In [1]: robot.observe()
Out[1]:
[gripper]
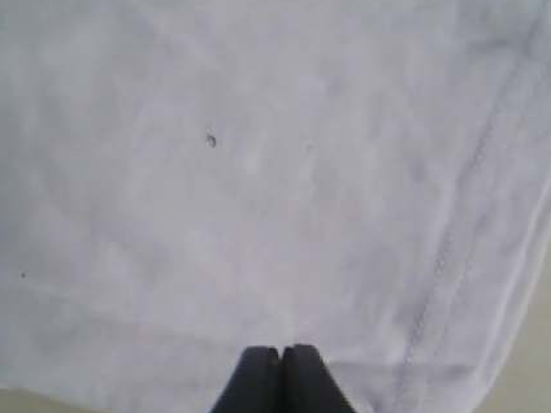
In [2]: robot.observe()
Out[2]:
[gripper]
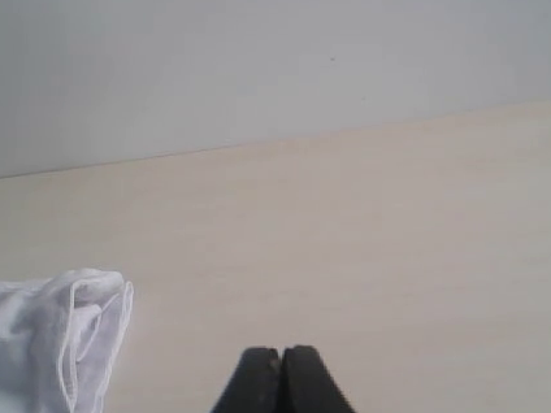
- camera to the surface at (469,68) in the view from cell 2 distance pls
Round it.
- 0.66 m.
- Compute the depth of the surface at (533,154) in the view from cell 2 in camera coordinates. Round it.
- 0.59 m.
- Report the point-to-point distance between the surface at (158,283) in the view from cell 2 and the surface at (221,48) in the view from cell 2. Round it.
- 0.26 m.
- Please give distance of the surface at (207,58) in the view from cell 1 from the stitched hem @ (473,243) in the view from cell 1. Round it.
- 0.09 m.
